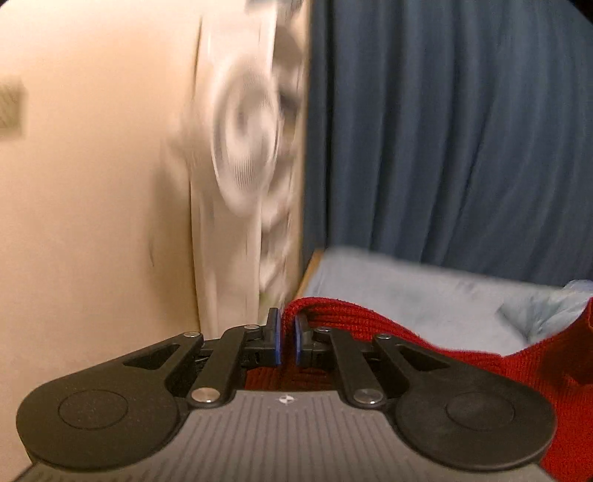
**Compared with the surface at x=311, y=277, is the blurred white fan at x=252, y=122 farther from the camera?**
no

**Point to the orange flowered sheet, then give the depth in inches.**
can't see any orange flowered sheet

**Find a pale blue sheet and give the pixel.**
x=408, y=296

